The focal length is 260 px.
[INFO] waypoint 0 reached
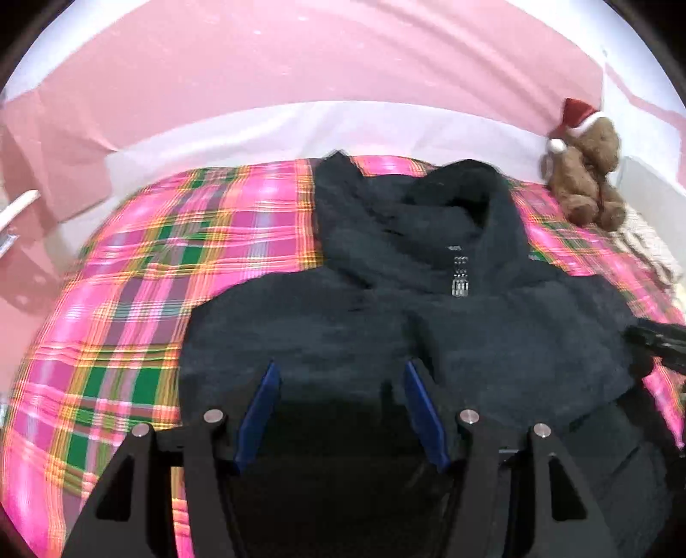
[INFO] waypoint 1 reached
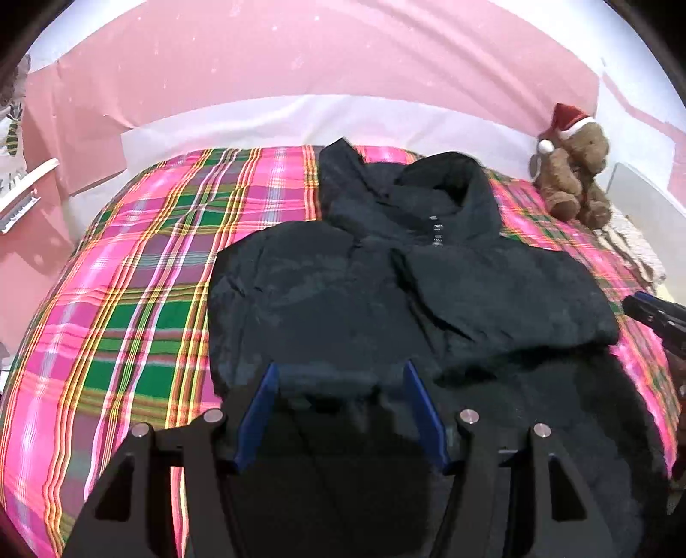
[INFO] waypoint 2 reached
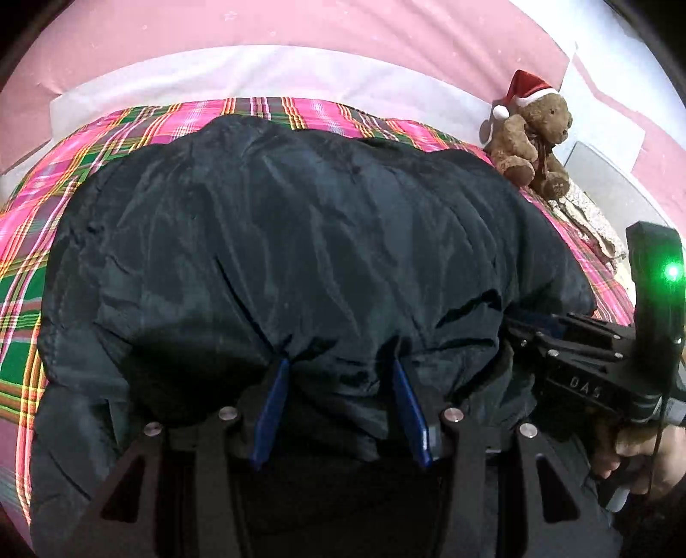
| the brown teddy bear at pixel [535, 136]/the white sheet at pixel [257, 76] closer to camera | The white sheet. |
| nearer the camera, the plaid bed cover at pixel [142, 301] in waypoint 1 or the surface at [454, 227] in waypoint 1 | The plaid bed cover at pixel [142, 301] in waypoint 1. |
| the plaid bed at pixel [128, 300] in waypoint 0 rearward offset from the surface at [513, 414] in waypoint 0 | 13cm. |
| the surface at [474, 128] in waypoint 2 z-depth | 69cm. |
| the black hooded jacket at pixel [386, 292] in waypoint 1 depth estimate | 21cm. |
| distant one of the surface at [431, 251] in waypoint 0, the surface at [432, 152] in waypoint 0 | The surface at [432, 152] in waypoint 0. |
